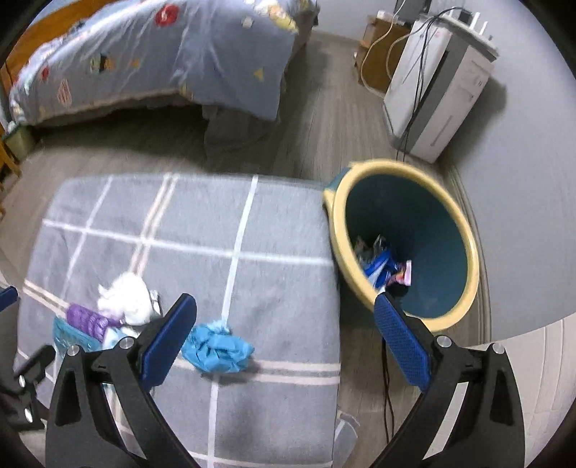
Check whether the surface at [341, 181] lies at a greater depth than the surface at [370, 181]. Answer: Nope
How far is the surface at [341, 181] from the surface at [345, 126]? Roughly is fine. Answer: The straight-line distance between the surface at [341, 181] and the surface at [345, 126] is 66 cm.
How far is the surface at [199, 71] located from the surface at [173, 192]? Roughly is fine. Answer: Measured in 3D, the distance from the surface at [199, 71] to the surface at [173, 192] is 35 cm.
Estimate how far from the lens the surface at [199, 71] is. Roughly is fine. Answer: From where the picture was taken, the surface at [199, 71] is about 39 cm away.
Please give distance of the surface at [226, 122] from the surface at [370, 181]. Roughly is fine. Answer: The estimated distance from the surface at [370, 181] to the surface at [226, 122] is 46 cm.
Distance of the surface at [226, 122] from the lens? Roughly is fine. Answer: The range from the camera to the surface at [226, 122] is 56 cm.
